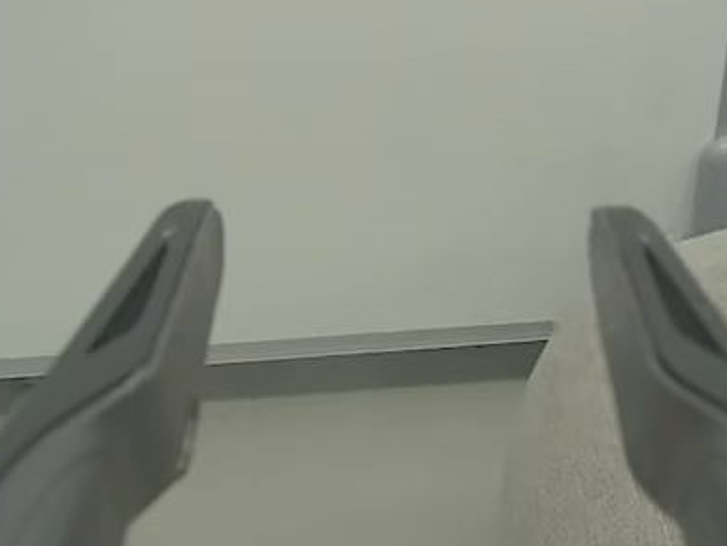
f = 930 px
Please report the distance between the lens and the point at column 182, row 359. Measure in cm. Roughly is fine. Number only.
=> 9
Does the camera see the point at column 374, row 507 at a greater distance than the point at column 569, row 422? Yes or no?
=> yes
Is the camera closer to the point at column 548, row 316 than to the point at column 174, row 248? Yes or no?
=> no
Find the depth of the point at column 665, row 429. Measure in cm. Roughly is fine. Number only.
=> 9
